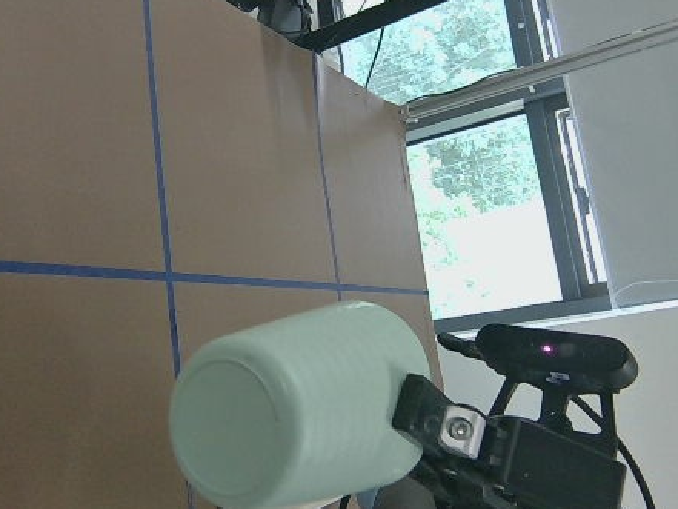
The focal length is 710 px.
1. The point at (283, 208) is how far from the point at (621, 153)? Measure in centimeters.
I get 163.1cm.
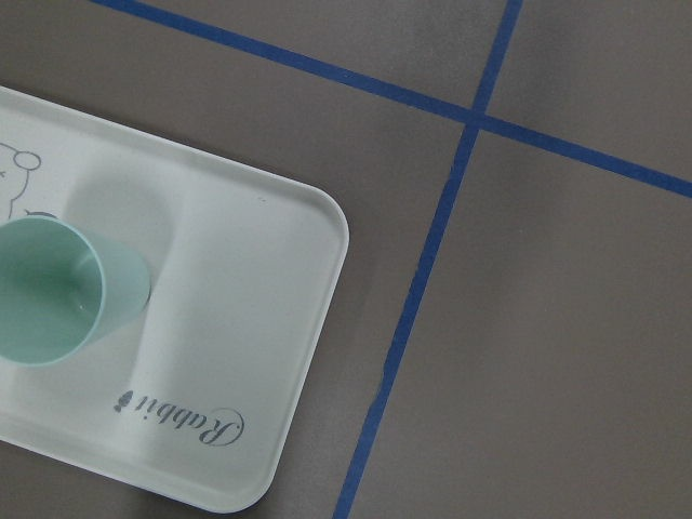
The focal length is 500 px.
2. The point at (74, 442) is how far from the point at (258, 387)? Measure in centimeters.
I get 13.3cm.
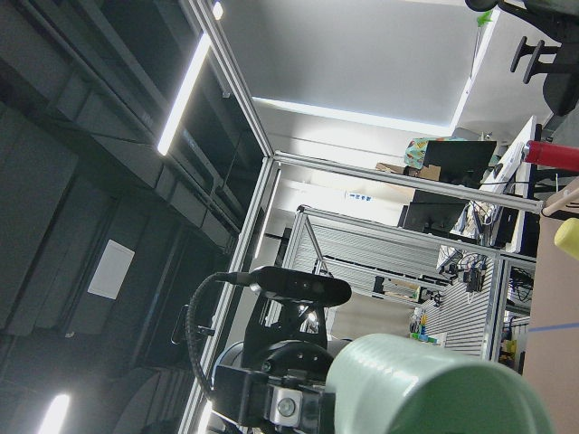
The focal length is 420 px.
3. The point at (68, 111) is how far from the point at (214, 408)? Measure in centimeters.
I get 288.9cm.
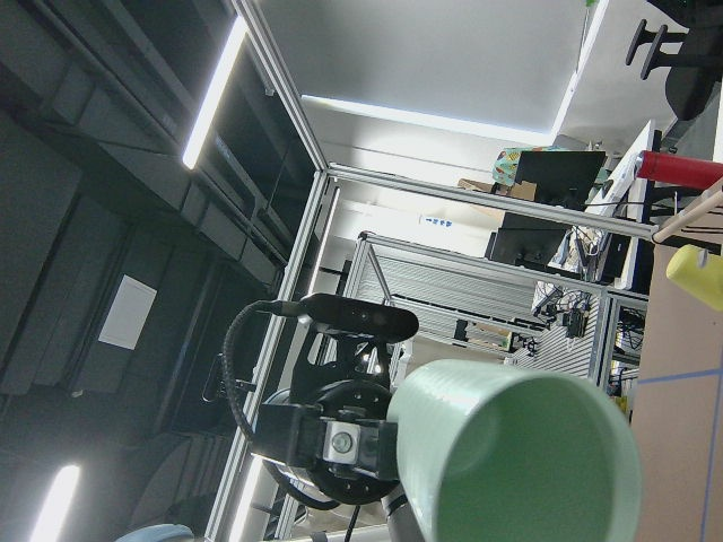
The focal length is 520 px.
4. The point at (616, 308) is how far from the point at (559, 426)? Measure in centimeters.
I get 185.3cm.
